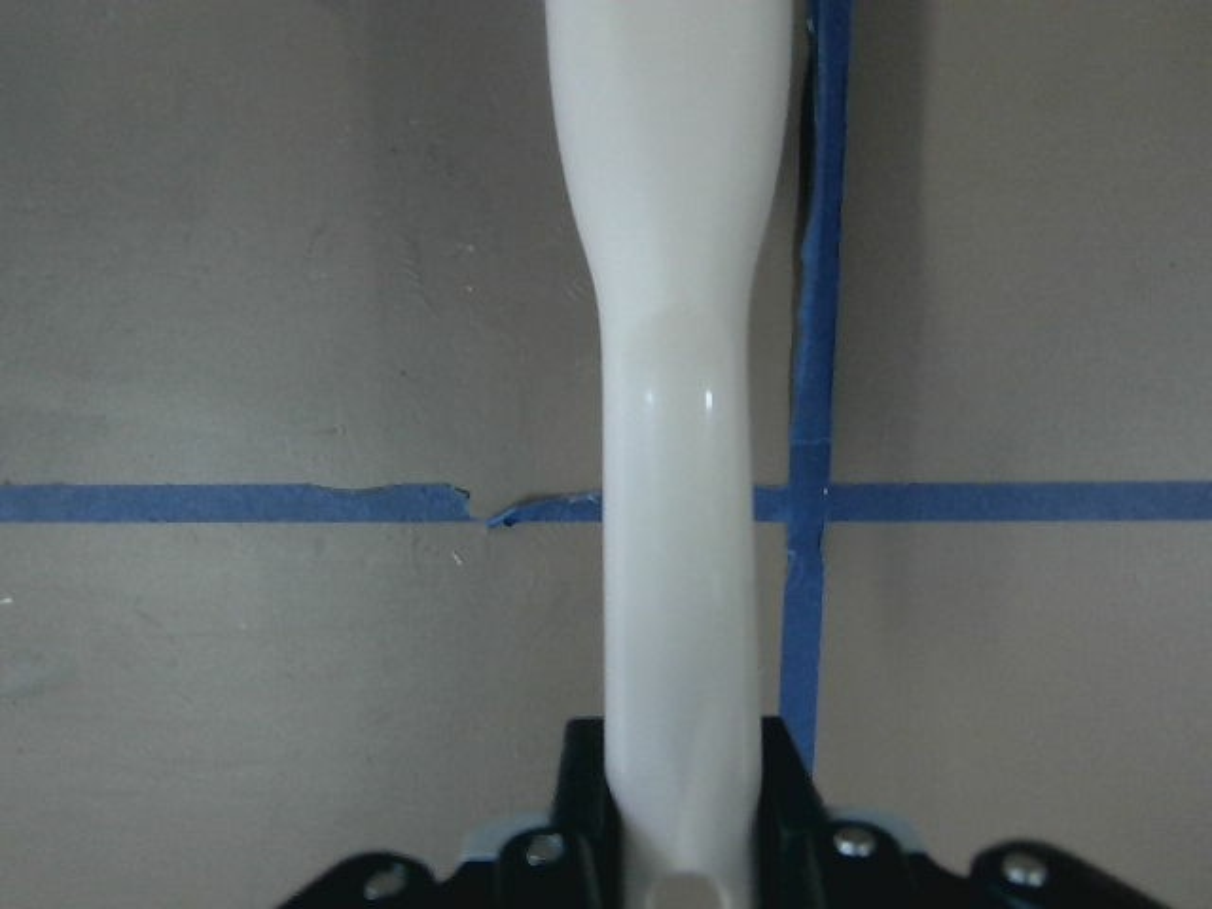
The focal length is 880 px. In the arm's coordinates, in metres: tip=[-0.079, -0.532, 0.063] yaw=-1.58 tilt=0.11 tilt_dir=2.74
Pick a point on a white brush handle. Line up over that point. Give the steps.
White brush handle: pixel (667, 86)
Going straight down, the gripper lands at: (669, 633)
Gap right in the picture: about -0.001 m
Gap up in the picture: about 0.119 m
Picture right, in the arm's axes = (cos(yaw), sin(yaw)) = (cos(-1.58), sin(-1.58)) = (-0.009, -1.000)
Picture up, in the arm's axes = (-sin(yaw), cos(yaw)) = (1.000, -0.009)
Move = gap right * picture right + gap up * picture up = -0.001 * (-0.009, -1.000) + 0.119 * (1.000, -0.009) = (0.119, 0.000) m
New position = tip + move = (-0.079, -0.532) + (0.119, 0.000) = (0.040, -0.532) m
Distance to move = sqrt(0.119^2 + 0.000^2) = 0.119 m
Lined up already (within 0.02 m)? 0.119 >= 0.02, so no
